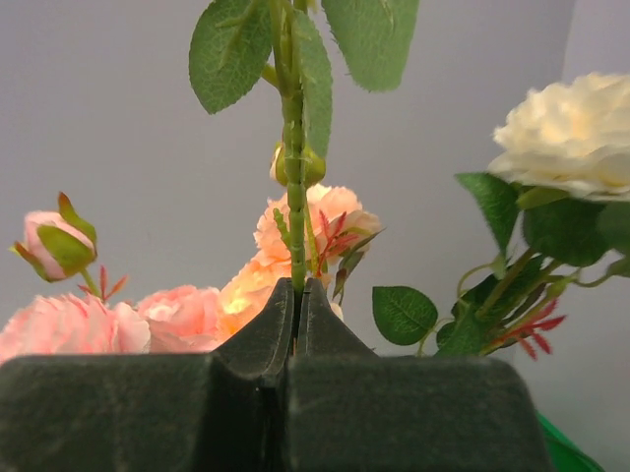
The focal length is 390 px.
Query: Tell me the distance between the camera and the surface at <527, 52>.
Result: 45.6cm.
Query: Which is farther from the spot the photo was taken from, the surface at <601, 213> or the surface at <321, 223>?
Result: The surface at <321, 223>, by depth.
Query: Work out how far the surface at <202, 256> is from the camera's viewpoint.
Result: It's roughly 50.6cm from the lens.
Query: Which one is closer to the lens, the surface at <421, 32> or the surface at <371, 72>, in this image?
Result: The surface at <371, 72> sits closer.
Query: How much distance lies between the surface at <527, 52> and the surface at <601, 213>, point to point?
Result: Around 41.3cm.
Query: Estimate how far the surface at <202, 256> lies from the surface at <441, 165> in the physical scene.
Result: Looks like 33.2cm.
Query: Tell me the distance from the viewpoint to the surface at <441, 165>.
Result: Roughly 49.8cm from the viewpoint.
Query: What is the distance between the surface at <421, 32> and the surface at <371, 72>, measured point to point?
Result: Around 41.1cm.
